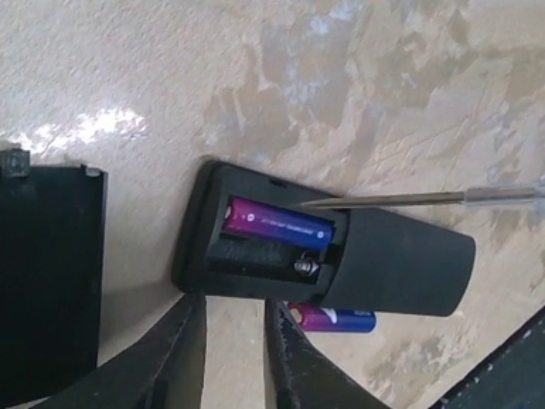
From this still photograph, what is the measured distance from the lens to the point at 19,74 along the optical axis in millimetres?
115

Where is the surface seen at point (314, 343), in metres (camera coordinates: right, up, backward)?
(0.016, -0.053, -0.210)

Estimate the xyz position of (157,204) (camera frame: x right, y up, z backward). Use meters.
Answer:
(-0.030, 0.000, -0.146)

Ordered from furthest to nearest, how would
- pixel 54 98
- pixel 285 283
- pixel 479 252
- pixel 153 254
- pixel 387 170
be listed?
pixel 479 252
pixel 387 170
pixel 285 283
pixel 153 254
pixel 54 98

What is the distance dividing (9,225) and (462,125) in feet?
0.597

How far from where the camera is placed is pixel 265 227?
157 millimetres

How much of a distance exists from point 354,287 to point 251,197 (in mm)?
60

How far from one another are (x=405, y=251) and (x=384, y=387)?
0.084 metres

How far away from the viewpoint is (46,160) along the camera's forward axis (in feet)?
0.405

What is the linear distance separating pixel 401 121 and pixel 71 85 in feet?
0.403

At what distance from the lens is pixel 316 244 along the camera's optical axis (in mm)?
174

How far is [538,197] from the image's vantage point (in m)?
0.114

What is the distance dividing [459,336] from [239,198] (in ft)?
0.625

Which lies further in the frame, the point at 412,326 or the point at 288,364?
the point at 412,326

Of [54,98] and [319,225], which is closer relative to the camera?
[54,98]

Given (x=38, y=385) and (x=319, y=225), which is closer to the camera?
(x=38, y=385)

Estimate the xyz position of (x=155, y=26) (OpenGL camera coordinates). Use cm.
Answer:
(-2.8, 4.2, -13.2)

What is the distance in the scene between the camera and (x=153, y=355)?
0.100 m

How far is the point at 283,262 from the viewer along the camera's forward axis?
0.172 meters

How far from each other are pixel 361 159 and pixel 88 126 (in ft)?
0.329

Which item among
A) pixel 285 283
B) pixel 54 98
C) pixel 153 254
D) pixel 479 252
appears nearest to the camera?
pixel 54 98

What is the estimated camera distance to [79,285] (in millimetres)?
131

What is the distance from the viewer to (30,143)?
0.120 metres
